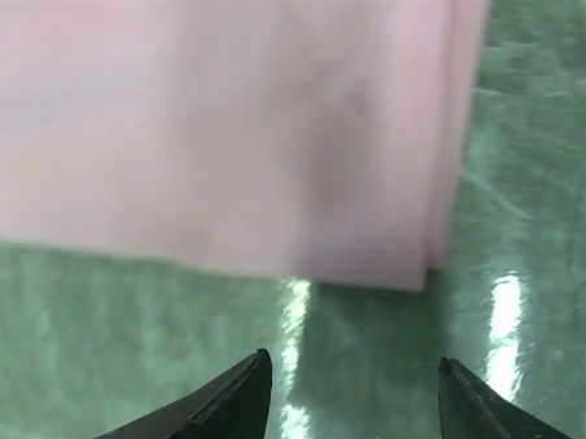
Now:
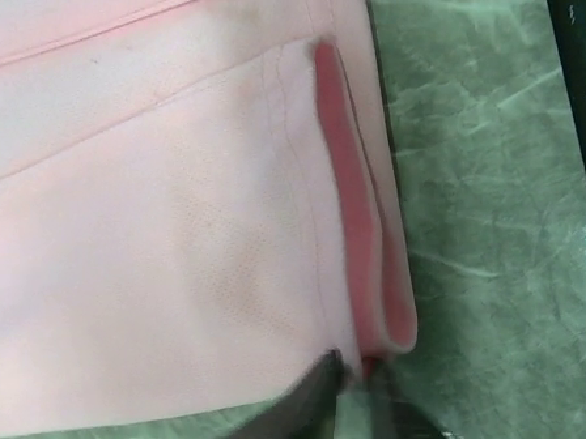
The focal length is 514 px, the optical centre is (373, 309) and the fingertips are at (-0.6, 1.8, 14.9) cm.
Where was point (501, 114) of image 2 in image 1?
[578, 89]
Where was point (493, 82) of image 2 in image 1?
[580, 62]
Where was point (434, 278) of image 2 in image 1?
[481, 206]
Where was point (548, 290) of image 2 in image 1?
[568, 243]
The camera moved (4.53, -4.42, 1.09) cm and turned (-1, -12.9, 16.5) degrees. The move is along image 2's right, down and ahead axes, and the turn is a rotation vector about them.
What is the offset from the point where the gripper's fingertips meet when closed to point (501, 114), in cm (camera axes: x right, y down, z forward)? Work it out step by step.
In image 1: (578, 89)
Lens distortion: small
Without the rotation = (578, 89) rotated by (1, 12.9, -16.5) degrees = (643, -20)
Shift in x = 643 - 501 = 142 px
Pixels from centre = 643 - 373 = 270 px
Depth = (focal length * move right - pixels from centre * move ahead) / shift = (514 * 4.53 - 270 * 1.09) / 142 = (2328.42 - 294.3) / 142 = 2034.12 / 142 = 14.3 cm
Right of the camera = (x - centre x) * depth / focal length = (501 - 373) * 14.3 / 514 = 3.6 cm
Down from the camera = (y - centre y) * depth / focal length = (114 - 309) * 14.3 / 514 = -5.4 cm
From the fingertips = (right, down, depth) - fingertips = (3.6, -5.4, 14.3) - (-0.6, 1.8, 14.9) = (4.2, -7.2, -0.6) cm
Would the fingertips close on that exact spot? no
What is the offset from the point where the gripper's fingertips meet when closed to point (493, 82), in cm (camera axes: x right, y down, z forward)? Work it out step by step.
In image 1: (580, 62)
Lens distortion: small
Without the rotation = (580, 62) rotated by (1, 12.9, -16.5) degrees = (637, -50)
Shift in x = 637 - 493 = 144 px
Pixels from centre = 637 - 373 = 264 px
Depth = (focal length * move right - pixels from centre * move ahead) / shift = (514 * 4.53 - 264 * 1.09) / 144 = (2328.42 - 287.76) / 144 = 2040.66 / 144 = 14.2 cm
Right of the camera = (x - centre x) * depth / focal length = (493 - 373) * 14.2 / 514 = 3.3 cm
Down from the camera = (y - centre y) * depth / focal length = (82 - 309) * 14.2 / 514 = -6.3 cm
From the fingertips = (right, down, depth) - fingertips = (3.3, -6.3, 14.2) - (-0.6, 1.8, 14.9) = (3.9, -8.1, -0.7) cm
Would the fingertips close on that exact spot? no
